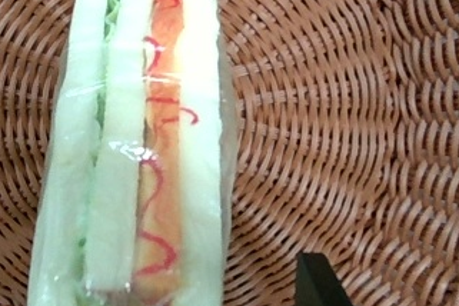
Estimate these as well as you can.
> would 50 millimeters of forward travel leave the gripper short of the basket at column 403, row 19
yes
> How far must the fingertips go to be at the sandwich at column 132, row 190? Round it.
around 1 inch
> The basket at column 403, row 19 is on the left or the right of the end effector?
right
